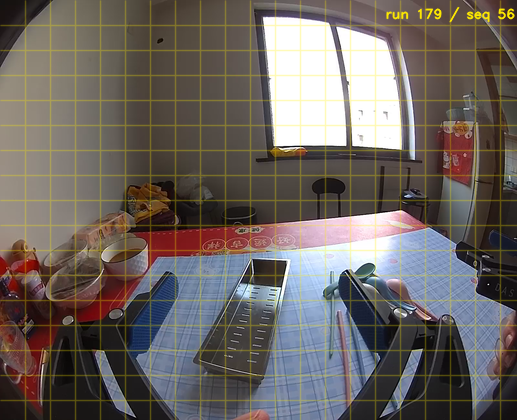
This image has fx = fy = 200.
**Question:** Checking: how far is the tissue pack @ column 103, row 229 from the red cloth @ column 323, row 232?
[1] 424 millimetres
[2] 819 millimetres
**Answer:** 2

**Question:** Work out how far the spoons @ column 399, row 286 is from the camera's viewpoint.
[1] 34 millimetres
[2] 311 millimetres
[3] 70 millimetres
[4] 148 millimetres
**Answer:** 2

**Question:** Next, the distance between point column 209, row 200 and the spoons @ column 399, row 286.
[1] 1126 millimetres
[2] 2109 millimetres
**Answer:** 1

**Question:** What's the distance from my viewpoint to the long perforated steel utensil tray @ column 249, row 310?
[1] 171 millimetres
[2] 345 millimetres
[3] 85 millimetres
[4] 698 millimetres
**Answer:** 2

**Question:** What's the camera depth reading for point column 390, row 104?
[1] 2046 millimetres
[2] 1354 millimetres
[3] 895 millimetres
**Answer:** 2

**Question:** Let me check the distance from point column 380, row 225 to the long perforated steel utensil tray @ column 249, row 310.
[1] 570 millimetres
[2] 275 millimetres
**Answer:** 1

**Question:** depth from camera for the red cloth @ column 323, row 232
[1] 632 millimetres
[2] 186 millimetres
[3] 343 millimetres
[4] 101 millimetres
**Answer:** 1

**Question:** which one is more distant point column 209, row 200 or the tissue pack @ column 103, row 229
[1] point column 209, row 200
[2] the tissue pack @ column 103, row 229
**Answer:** 1

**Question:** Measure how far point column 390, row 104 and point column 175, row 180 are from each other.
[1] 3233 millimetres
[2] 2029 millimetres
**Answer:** 2

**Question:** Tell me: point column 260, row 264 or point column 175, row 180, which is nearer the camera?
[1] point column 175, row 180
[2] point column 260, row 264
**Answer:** 2

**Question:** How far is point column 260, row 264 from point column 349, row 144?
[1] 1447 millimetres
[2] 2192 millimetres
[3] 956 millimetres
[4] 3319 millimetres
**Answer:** 1

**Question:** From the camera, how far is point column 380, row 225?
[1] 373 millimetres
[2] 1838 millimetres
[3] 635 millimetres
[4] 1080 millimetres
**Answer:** 3

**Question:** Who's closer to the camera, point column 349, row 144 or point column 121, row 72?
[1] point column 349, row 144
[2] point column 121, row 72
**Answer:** 2

